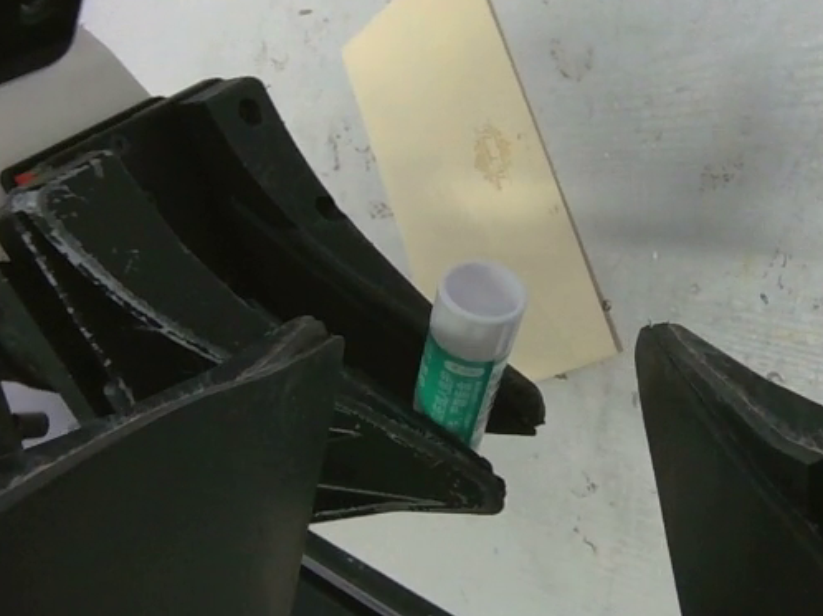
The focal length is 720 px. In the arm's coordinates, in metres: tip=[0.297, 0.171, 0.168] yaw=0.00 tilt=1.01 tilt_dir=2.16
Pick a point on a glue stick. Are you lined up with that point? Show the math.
Glue stick: pixel (481, 298)
Going straight down, the gripper lands at: (484, 336)
Gap right in the picture ≈ -0.001 m
Gap up in the picture ≈ 0.008 m
Picture right, in the arm's axes = (cos(yaw), sin(yaw)) = (cos(0.00), sin(0.00)) = (1.000, 0.000)
Picture up, in the arm's axes = (-sin(yaw), cos(yaw)) = (0.000, 1.000)
Move = gap right · picture right + gap up · picture up = -0.001 · (1.000, 0.000) + 0.008 · (0.000, 1.000) = (-0.001, 0.008) m
Goal = tip + move = (0.297, 0.171) + (-0.001, 0.008) = (0.296, 0.179) m
Length of the move = √((-0.001)² + 0.008²) = 0.008 m
Lined up (within 0.02 m)? 0.008 < 0.02, so yes
